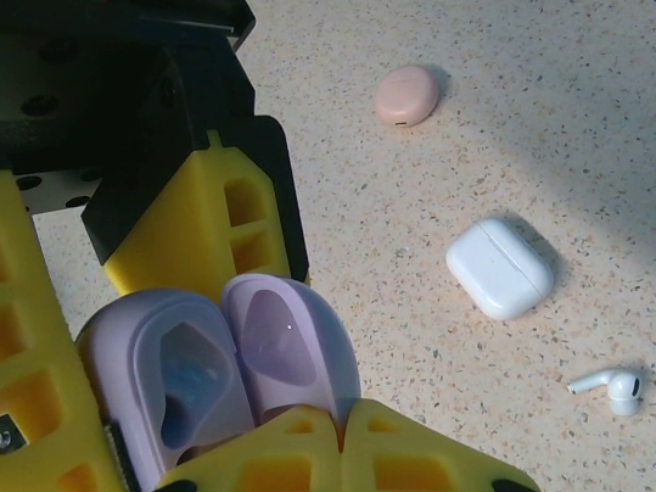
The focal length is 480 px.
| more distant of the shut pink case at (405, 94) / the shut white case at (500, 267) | The shut pink case. |
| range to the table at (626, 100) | 29.1 centimetres. |
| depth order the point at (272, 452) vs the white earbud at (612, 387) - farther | The white earbud at (612, 387). |
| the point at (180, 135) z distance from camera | 9.5 centimetres. |
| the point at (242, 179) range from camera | 10.1 centimetres. |
